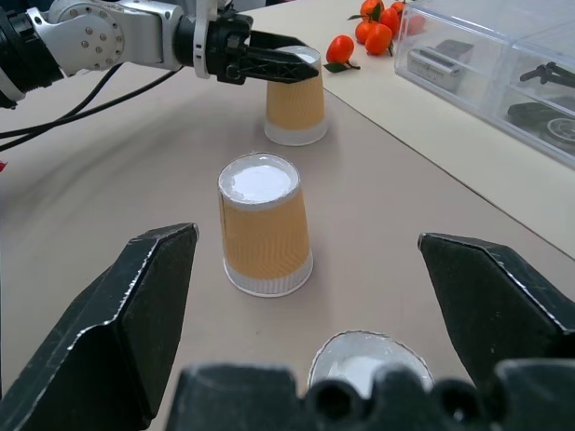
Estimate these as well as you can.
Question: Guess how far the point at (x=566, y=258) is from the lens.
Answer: Roughly 290 millimetres

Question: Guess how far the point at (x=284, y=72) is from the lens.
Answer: Roughly 349 millimetres

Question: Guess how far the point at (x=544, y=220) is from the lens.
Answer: Roughly 322 millimetres

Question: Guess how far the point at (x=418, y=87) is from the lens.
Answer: Roughly 514 millimetres

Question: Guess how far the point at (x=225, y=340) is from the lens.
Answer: Roughly 248 millimetres

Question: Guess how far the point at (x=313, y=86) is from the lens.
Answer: Roughly 374 millimetres

